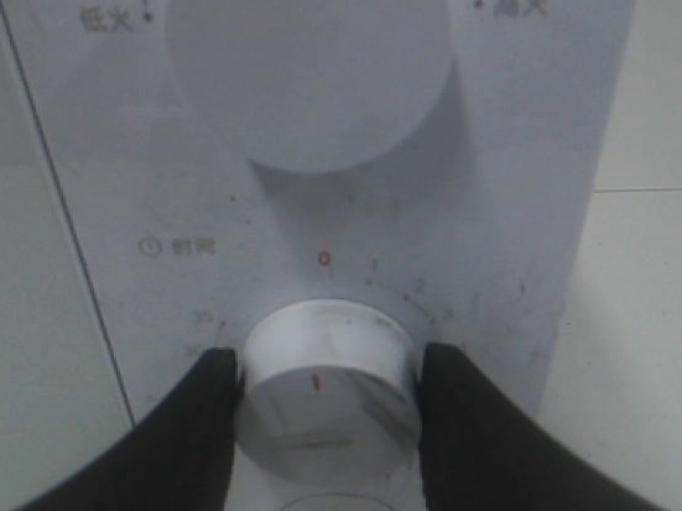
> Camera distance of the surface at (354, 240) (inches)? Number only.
4.4
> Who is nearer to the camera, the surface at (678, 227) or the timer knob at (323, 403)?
timer knob at (323, 403)
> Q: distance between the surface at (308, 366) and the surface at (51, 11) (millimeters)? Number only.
69
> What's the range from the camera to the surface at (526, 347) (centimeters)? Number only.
12.9
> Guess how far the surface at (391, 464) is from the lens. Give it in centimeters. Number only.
12.1
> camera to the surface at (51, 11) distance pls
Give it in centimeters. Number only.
8.9
